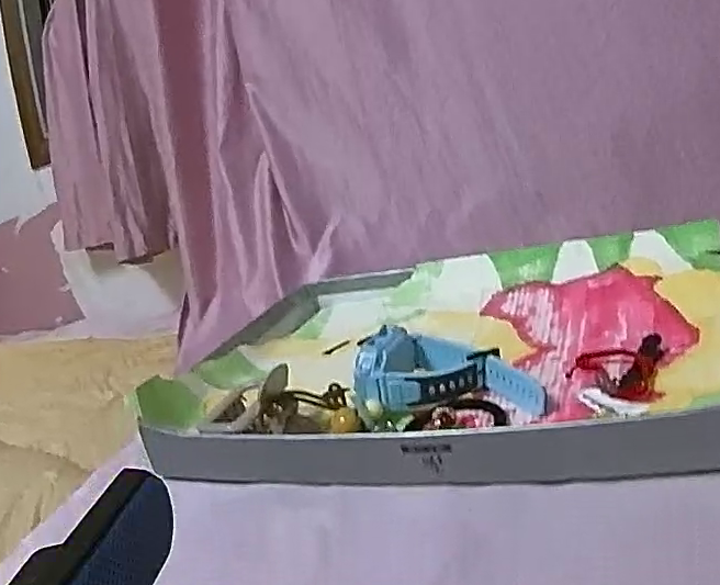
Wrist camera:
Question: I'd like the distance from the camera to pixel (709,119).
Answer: It's roughly 94.3 centimeters from the lens.

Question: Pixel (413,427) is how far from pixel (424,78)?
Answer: Estimated: 85.4 centimeters.

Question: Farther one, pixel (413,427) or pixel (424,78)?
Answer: My answer is pixel (424,78).

